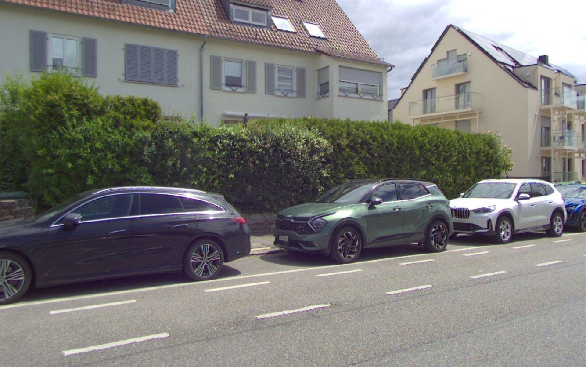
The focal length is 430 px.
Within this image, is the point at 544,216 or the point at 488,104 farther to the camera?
the point at 488,104

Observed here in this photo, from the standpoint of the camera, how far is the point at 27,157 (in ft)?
30.4

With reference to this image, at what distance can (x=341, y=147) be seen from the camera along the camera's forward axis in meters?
13.6

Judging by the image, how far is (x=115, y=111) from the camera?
9.96m

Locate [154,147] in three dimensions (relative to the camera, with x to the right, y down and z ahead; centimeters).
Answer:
(-329, -82, 1014)

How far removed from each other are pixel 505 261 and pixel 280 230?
432cm

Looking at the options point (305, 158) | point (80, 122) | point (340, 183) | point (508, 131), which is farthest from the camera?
point (508, 131)

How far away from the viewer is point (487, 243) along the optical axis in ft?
35.8

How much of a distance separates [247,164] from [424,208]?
451cm

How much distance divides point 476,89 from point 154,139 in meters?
28.1

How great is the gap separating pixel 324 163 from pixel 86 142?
663 centimetres

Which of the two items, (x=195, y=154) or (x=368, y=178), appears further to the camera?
(x=368, y=178)

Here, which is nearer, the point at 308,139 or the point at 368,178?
the point at 308,139

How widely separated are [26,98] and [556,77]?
35578 mm

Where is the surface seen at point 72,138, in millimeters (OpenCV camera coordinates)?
(-4800, -939, 9196)

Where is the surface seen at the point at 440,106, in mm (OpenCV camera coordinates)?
(11556, -5832, 34307)

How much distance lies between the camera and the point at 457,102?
3371 centimetres

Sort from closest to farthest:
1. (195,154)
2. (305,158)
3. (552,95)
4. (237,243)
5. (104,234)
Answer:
1. (104,234)
2. (237,243)
3. (195,154)
4. (305,158)
5. (552,95)

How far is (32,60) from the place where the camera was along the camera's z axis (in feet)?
52.4

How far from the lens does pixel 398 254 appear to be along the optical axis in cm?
897

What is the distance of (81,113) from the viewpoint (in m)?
9.57

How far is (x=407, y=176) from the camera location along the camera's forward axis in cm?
1511

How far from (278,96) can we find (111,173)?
516 inches
